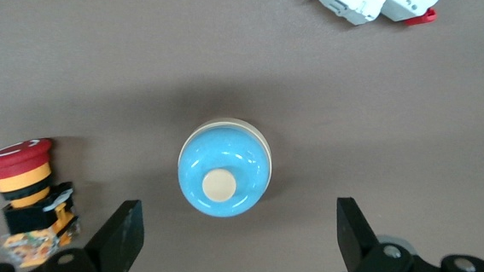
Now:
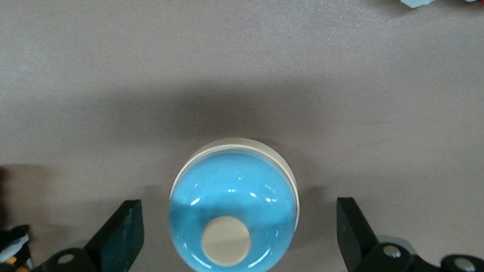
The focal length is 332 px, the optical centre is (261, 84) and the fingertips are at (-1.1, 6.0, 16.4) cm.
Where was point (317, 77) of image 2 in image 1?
[286, 74]
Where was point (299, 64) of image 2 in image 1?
[273, 64]
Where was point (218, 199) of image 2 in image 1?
[214, 158]
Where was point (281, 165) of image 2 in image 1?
[258, 137]
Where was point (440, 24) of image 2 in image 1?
[375, 37]
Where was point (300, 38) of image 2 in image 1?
[274, 46]
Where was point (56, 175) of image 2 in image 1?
[93, 144]
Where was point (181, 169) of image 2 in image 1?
[187, 139]
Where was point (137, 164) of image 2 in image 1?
[153, 137]
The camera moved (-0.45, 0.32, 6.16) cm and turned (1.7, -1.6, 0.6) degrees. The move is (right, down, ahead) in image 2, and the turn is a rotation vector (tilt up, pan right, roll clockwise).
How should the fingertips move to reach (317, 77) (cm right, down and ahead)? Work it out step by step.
Match in image 1: (286, 74)
Lens distortion: small
Without the rotation = (286, 74) rotated by (-1.7, 1.6, -0.6) degrees = (295, 84)
Shift in x = 295 − 317 = -22 px
Pixels from centre = 295 − 261 = 34 px
Depth = (focal length × move right − pixels from centre × move ahead) / shift = (332 × (-0.45) − 34 × 6.16) / (-22) = (-149.4 − 209.44) / (-22) = -358.84 / (-22) = 16.3 cm
Right of the camera = (x − centre x) × depth / focal length = (317 − 261) × 16.3 / 332 = 2.7 cm
Down from the camera = (y − centre y) × depth / focal length = (77 − 84) × 16.3 / 332 = -0.3 cm
From the fingertips = (right, down, depth) − fingertips = (2.7, -0.3, 16.3) − (-1.1, 6.0, 16.4) = (3.8, -6.3, -0.1) cm
Would the fingertips close on that exact spot? no
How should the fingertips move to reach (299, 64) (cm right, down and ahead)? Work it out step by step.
Match in image 1: (273, 64)
Lens distortion: small
Without the rotation = (273, 64) rotated by (-1.7, 1.6, -0.6) degrees = (282, 74)
Shift in x = 282 − 299 = -17 px
Pixels from centre = 282 − 261 = 21 px
Depth = (focal length × move right − pixels from centre × move ahead) / shift = (332 × (-0.45) − 21 × 6.16) / (-17) = (-149.4 − 129.36) / (-17) = -278.76 / (-17) = 16.4 cm
Right of the camera = (x − centre x) × depth / focal length = (299 − 261) × 16.4 / 332 = 1.9 cm
Down from the camera = (y − centre y) × depth / focal length = (64 − 84) × 16.4 / 332 = -1.0 cm
From the fingertips = (right, down, depth) − fingertips = (1.9, -1.0, 16.4) − (-1.1, 6.0, 16.4) = (3.0, -7.0, 0.0) cm
Would the fingertips close on that exact spot? no
